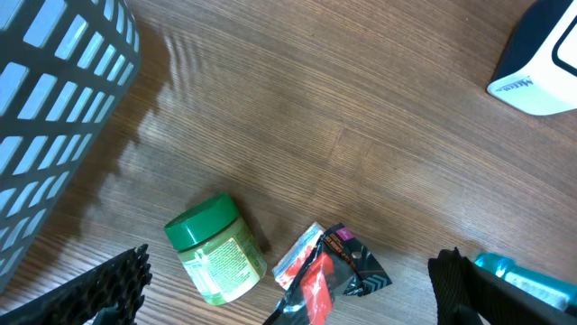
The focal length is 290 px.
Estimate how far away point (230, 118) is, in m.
0.305
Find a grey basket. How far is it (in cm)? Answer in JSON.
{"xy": [70, 51], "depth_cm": 15.5}
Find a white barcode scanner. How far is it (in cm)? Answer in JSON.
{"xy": [534, 82], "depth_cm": 30.0}
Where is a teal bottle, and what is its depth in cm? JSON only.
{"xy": [529, 283], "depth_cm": 31.5}
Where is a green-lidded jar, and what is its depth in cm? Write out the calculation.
Pixel: (215, 245)
Opposite edges: (185, 269), (250, 232)
Apparent size = √((250 - 185)² + (269 - 232)²) = 75 px
Physical size ≈ 6.3 cm
Depth = focal length · physical size / apparent size = 290 · 6.3 / 75 = 24.4 cm
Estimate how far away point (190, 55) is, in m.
0.294
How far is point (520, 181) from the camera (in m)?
0.366
